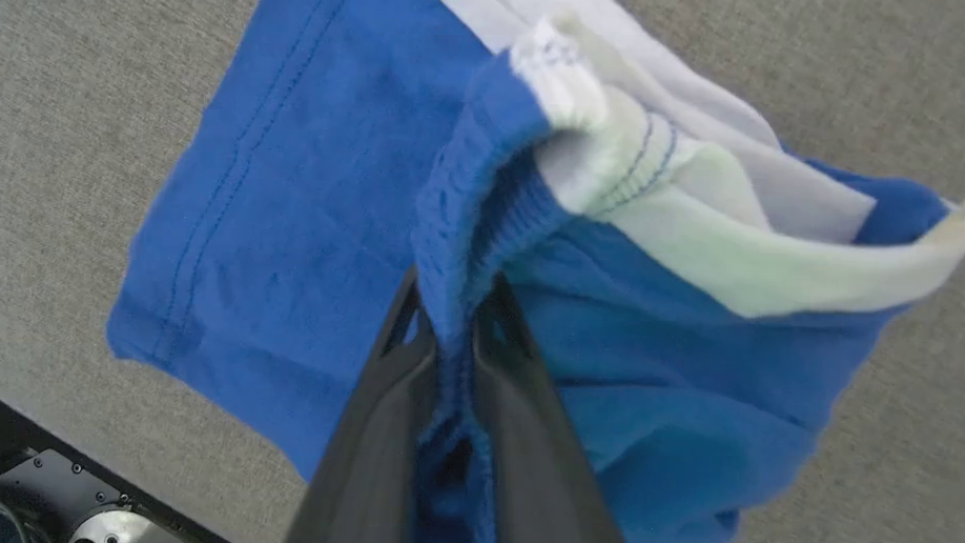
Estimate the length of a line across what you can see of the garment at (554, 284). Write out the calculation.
Actual span ≈ 18.6 cm
Endpoints: (210, 103), (823, 426)
Span in pixels = √((823 - 210)² + (426 - 103)²) = 693 px
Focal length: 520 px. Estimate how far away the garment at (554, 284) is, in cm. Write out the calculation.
Depth = focal length · actual span / span in pixels = 520 · 18.6 / 693 = 14.0 cm
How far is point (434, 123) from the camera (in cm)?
14.4
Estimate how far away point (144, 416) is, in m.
0.185
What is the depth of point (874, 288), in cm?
11.3
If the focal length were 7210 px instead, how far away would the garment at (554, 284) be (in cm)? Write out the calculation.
Depth = focal length · actual span / span in pixels = 7210 · 18.6 / 693 = 193.5 cm
